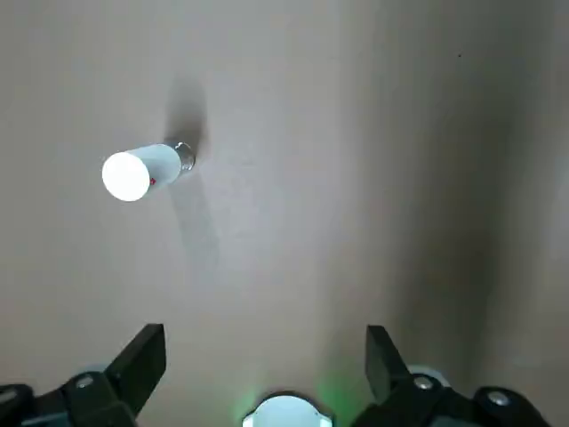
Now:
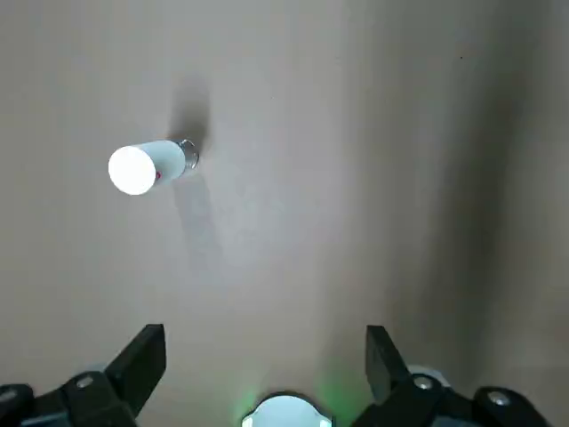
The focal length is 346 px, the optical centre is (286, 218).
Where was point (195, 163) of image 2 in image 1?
[191, 165]
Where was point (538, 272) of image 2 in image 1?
[539, 273]
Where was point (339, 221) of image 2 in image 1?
[337, 222]
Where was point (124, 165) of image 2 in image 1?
[118, 173]
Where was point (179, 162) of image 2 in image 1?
[174, 167]
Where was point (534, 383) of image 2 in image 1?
[534, 383]
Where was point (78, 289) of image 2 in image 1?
[77, 291]
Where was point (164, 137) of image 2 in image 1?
[160, 140]
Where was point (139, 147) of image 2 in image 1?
[133, 153]
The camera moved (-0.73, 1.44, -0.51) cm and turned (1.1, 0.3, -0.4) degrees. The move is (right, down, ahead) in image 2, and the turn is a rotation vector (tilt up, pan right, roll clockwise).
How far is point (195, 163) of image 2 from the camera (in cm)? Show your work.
Match in image 1: (191, 165)
Lens distortion: small
Corrected for the turn = (191, 165) rotated by (-1.1, -0.3, 0.4) degrees = (190, 171)
Shift in y = 171 - 163 = 8 px, too small to triangulate
Estimated depth ≈ 57.1 cm
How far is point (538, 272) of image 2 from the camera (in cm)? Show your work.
Match in image 1: (539, 273)
Lens distortion: small
Corrected for the turn = (539, 273) rotated by (-1.1, -0.3, 0.4) degrees = (537, 281)
Shift in y = 281 - 272 = 9 px, too small to triangulate
Estimated depth ≈ 61.3 cm
